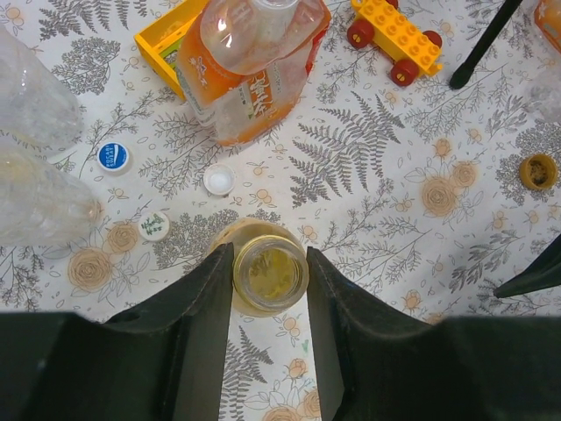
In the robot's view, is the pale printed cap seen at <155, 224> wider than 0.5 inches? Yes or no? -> yes
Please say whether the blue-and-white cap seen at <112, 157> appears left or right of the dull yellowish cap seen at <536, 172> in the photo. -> left
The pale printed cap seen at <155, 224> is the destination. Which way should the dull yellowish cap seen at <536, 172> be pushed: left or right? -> left
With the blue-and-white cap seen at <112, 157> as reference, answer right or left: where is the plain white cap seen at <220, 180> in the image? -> right
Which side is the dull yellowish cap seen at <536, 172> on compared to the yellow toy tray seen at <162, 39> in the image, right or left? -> right
